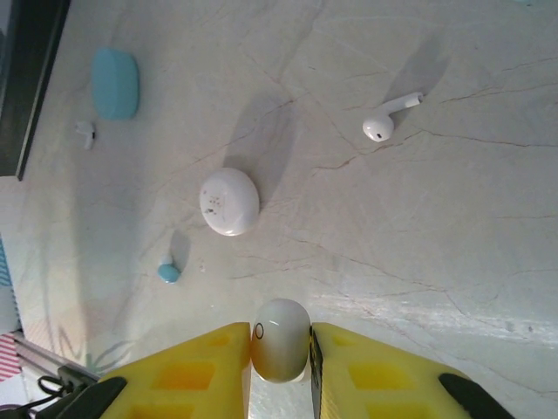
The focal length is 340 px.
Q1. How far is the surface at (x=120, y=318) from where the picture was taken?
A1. around 39.8 centimeters

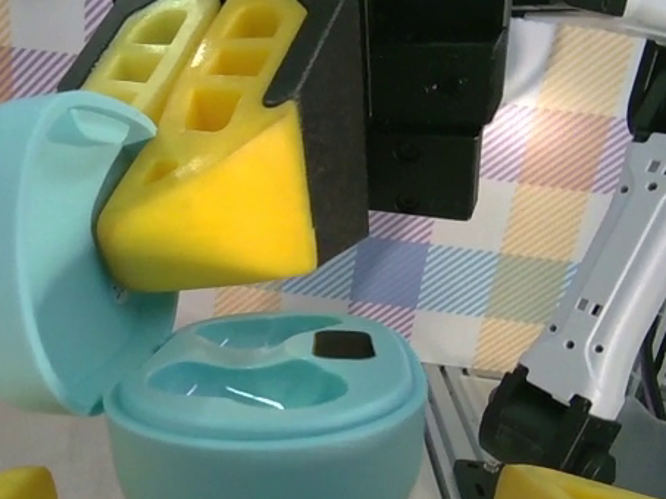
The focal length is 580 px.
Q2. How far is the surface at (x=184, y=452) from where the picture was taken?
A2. around 7.3 centimeters

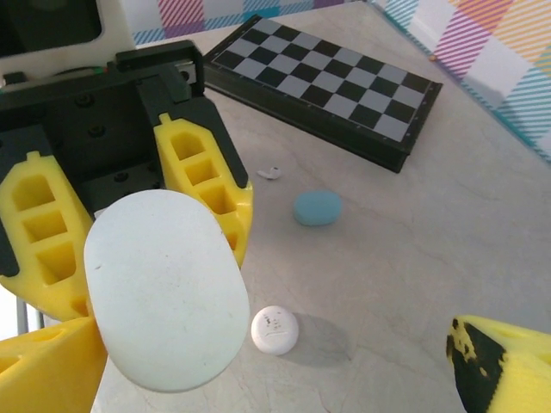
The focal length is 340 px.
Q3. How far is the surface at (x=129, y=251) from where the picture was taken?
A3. around 9.3 centimeters

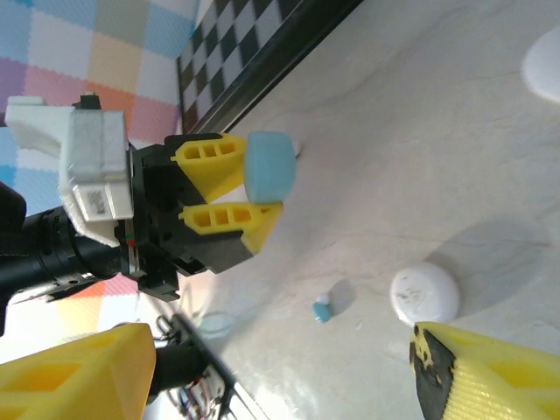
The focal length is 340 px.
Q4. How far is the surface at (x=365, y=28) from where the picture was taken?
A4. around 33.1 centimeters

